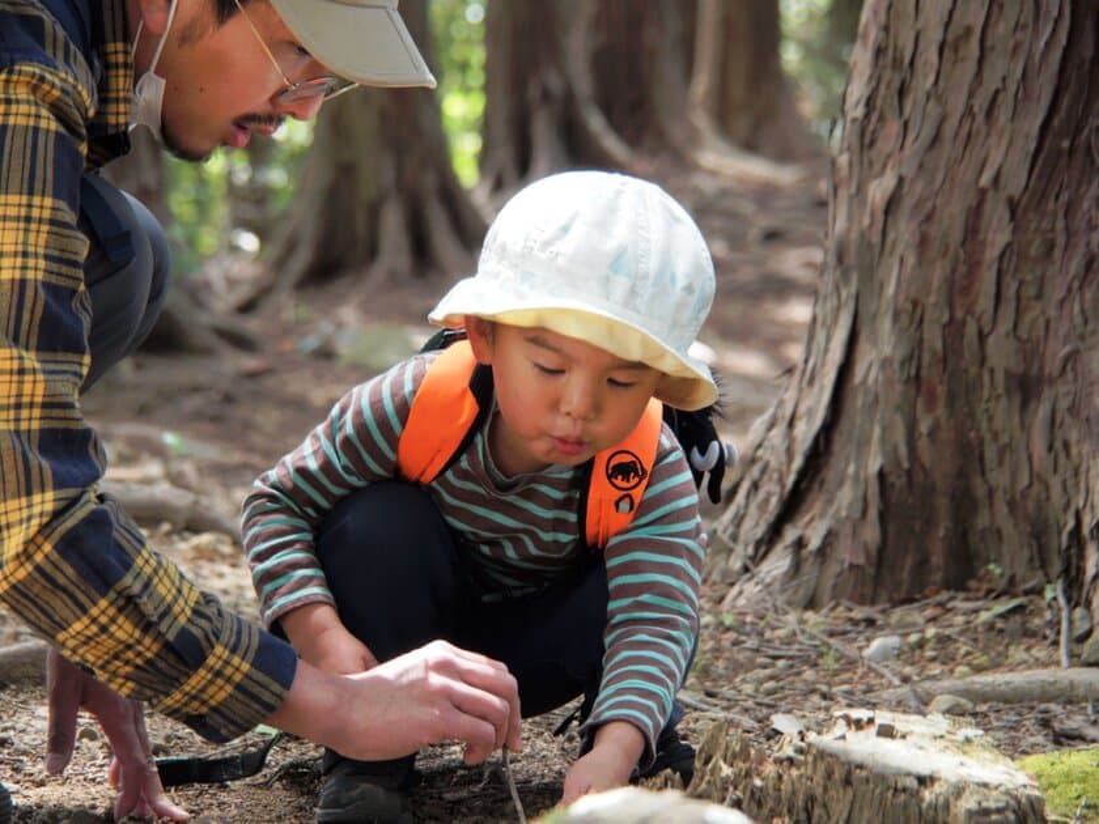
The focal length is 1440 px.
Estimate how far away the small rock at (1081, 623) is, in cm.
325.0
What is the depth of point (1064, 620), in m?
3.285
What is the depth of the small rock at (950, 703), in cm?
303.7
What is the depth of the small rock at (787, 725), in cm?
284.0
